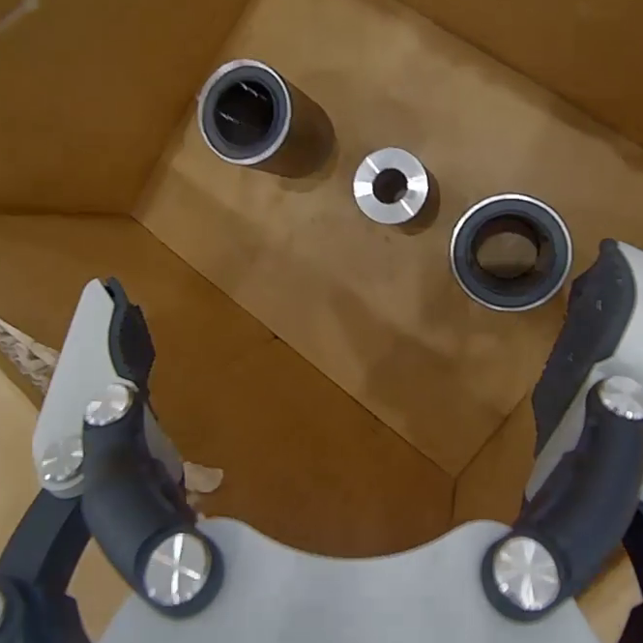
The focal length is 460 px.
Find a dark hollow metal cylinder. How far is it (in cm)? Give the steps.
Pixel: (277, 124)
Edge pixels: (233, 163), (294, 87)
Span in pixels = sqrt((294 - 233)^2 + (163 - 87)^2) = 97 px
Physical span ≈ 4.8 cm
Distance from the camera = focal length * physical span / span in pixels = 460 * 4.8 / 97 = 22.8 cm
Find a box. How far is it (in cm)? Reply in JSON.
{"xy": [630, 0], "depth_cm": 13.9}
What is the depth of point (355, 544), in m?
0.185
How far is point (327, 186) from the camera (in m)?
0.291
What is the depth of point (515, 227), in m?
0.214
